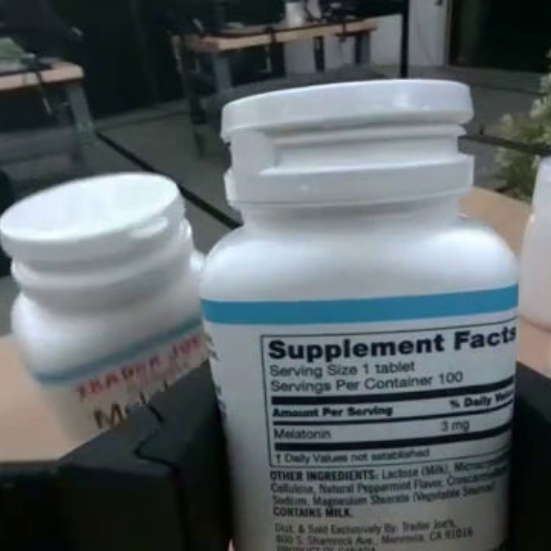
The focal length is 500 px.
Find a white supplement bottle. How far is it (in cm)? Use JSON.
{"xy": [357, 283], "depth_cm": 6.7}
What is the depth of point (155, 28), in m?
4.030
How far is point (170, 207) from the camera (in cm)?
11.3
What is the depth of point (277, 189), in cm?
6.8
